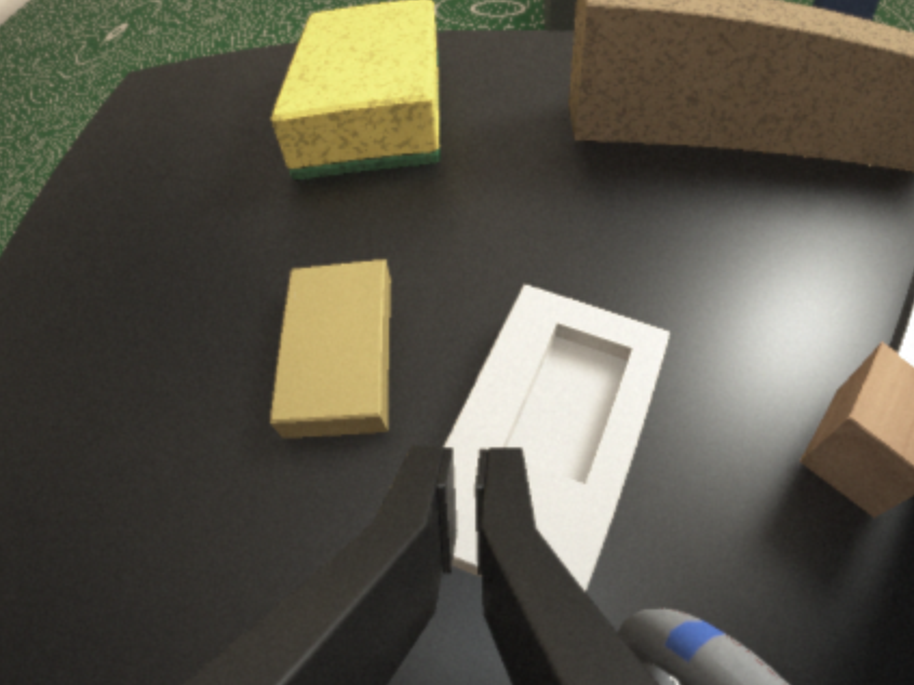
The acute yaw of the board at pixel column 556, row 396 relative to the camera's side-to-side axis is 65 degrees.
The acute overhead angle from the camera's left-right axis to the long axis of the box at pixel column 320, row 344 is 87 degrees.
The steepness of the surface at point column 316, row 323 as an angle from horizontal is 0 degrees.
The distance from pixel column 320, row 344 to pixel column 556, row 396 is 7.5 cm.
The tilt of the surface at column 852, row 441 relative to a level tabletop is 90 degrees.
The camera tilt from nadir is 33 degrees.
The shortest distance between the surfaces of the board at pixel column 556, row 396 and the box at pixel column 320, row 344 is 2.2 cm.
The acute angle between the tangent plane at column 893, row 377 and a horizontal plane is 0 degrees.
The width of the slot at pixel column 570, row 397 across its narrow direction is 2.4 cm.
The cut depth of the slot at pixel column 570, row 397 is 0.8 cm.
